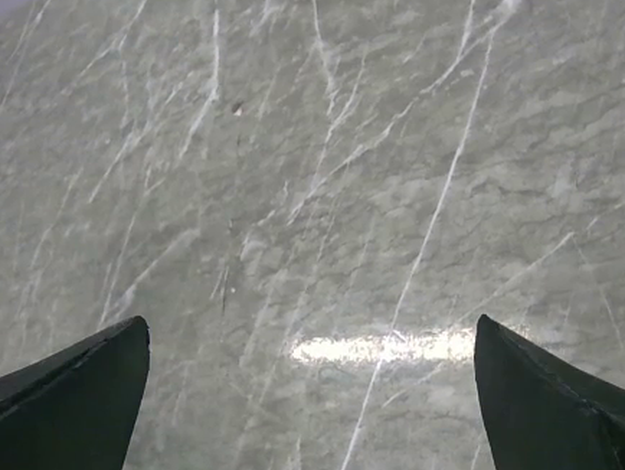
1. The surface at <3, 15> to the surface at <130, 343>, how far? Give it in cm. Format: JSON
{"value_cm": 87.1}
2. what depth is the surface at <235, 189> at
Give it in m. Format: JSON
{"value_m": 0.470}
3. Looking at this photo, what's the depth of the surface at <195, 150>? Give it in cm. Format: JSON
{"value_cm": 51.3}
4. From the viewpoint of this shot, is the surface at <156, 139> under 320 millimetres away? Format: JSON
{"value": false}
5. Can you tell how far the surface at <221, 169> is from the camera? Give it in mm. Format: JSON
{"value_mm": 487}
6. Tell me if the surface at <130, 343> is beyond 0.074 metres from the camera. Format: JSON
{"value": true}
